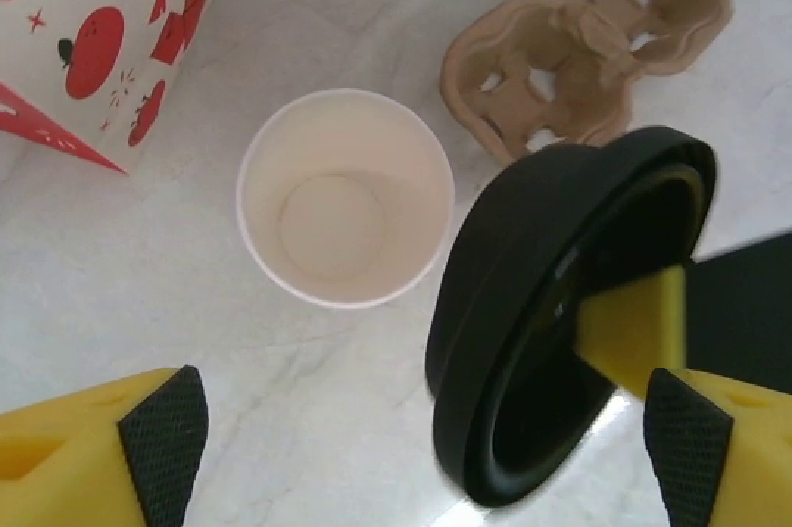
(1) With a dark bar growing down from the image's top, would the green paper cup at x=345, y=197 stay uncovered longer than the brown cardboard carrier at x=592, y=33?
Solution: yes
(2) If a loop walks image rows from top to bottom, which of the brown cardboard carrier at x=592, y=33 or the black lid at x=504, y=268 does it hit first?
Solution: the brown cardboard carrier
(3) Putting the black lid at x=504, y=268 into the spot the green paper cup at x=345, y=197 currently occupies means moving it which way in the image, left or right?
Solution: left
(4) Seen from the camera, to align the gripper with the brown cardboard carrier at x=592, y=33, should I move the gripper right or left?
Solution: right
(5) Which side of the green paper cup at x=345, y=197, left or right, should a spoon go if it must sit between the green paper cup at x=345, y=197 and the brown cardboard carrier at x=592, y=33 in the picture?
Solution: right
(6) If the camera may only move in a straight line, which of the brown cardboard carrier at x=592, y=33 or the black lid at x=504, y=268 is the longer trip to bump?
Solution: the brown cardboard carrier
